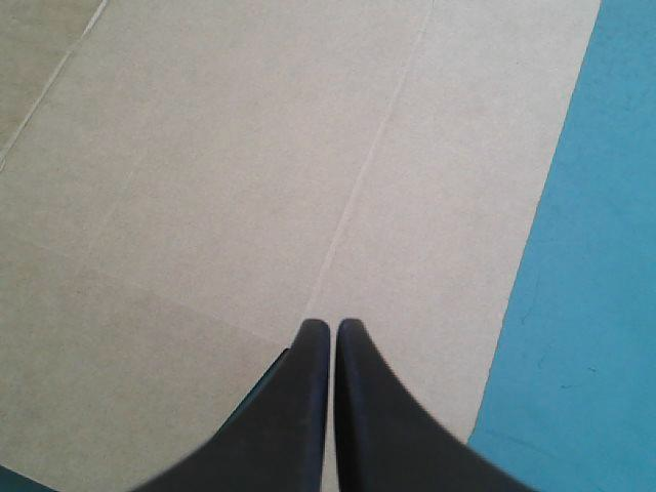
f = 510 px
distance from pixel column 357, row 221 to pixel column 387, row 308?
1) 95 mm
2) 50 mm
Answer:
2)
Work out how far pixel column 127, row 455 is from the camera's viewpoint.
1) 125 mm
2) 247 mm
3) 63 mm
Answer:
2)
How far away does pixel column 490, row 178 sit from the point where this was shot?
1) 163 mm
2) 295 mm
Answer:
2)
